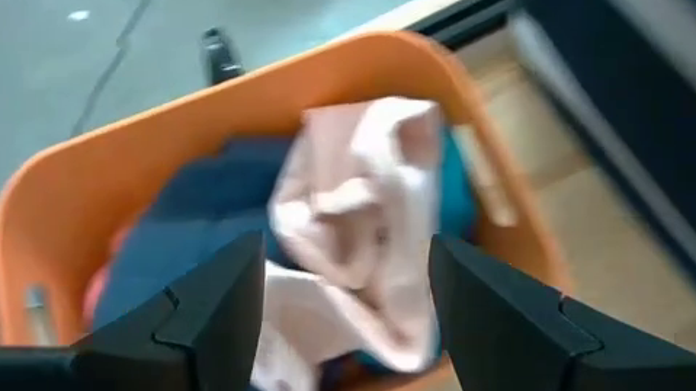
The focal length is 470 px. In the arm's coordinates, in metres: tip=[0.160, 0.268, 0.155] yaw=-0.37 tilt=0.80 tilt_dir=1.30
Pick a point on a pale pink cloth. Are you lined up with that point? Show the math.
Pale pink cloth: pixel (356, 228)
Going straight down, the gripper lands at: (353, 316)
Offset right in the picture ~ 0.003 m
Offset up in the picture ~ 0.032 m
Picture right, in the arm's axes = (cos(yaw), sin(yaw)) = (cos(-0.37), sin(-0.37)) = (0.932, -0.362)
Picture up, in the arm's axes = (-sin(yaw), cos(yaw)) = (0.362, 0.932)
Move = offset right * picture right + offset up * picture up = 0.003 * (0.932, -0.362) + 0.032 * (0.362, 0.932) = (0.014, 0.029) m
Target = tip + move = (0.160, 0.268) + (0.014, 0.029) = (0.174, 0.297) m
Distance to move = sqrt(0.014**2 + 0.029**2) = 0.032 m
Lined up (within 0.02 m)? 0.032 >= 0.02, so no
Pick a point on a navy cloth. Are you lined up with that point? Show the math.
Navy cloth: pixel (186, 228)
Going straight down, the gripper lands at: (353, 316)
Offset right in the picture ~ -0.073 m
Offset up in the picture ~ 0.041 m
Picture right, in the arm's axes = (cos(yaw), sin(yaw)) = (cos(-0.37), sin(-0.37)) = (0.932, -0.362)
Picture up, in the arm's axes = (-sin(yaw), cos(yaw)) = (0.362, 0.932)
Move = offset right * picture right + offset up * picture up = -0.073 * (0.932, -0.362) + 0.041 * (0.362, 0.932) = (-0.053, 0.065) m
Target = tip + move = (0.160, 0.268) + (-0.053, 0.065) = (0.107, 0.333) m
Distance to move = sqrt((-0.053)**2 + 0.065**2) = 0.084 m
Lined up (within 0.02 m)? 0.084 >= 0.02, so no
